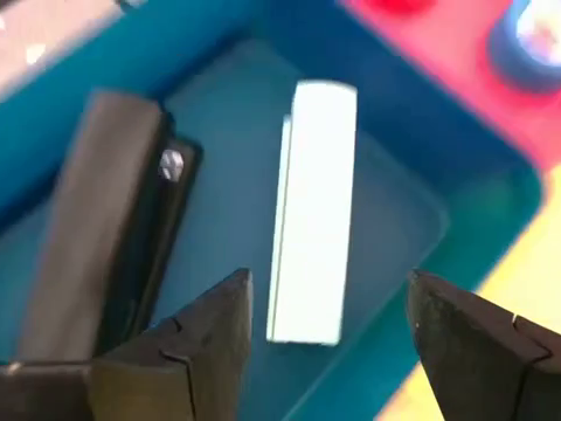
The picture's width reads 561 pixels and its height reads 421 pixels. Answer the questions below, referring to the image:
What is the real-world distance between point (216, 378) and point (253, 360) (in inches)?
4.76

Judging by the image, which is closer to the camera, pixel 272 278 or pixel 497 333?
pixel 497 333

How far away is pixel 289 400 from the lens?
0.597 ft

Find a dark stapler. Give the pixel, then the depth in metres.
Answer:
(108, 222), 0.142 metres

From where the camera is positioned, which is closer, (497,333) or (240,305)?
(497,333)

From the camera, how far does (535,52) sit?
8.49 inches

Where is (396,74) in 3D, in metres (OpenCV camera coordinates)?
(0.055, -0.064, 0.176)

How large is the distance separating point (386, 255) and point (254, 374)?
0.302ft

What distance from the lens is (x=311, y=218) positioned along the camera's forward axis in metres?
0.158

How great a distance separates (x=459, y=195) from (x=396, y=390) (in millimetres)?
115

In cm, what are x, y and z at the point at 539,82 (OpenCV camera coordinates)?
(15.7, -7.8, 22.4)

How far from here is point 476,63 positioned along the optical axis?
0.791 feet

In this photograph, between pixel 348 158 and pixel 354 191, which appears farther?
pixel 354 191

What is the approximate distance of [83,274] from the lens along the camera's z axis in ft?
0.457

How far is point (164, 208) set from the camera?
0.190m

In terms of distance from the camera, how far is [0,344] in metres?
0.183

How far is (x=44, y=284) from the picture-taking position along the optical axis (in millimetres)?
140

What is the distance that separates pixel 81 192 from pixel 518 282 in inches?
8.61

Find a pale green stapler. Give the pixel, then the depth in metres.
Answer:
[312,211], 0.158 metres
